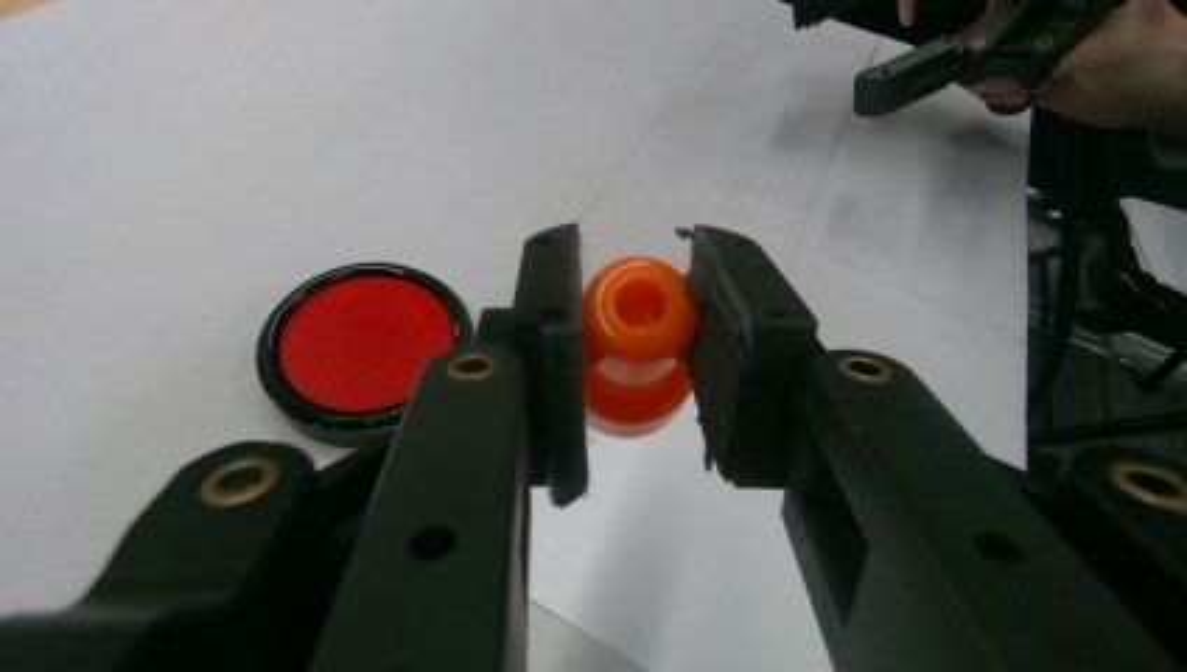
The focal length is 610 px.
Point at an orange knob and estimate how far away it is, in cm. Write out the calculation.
Location: (639, 315)
Edge pixels: (639, 259), (639, 435)
Apparent size = 435 − 259 = 176 px
Physical size ≈ 3.2 cm
Distance = focal length × physical size ÷ apparent size = 610 × 3.2 ÷ 176 = 11.1 cm
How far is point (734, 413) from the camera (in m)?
0.085
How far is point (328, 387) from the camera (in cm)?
18.9
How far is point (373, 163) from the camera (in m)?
0.272
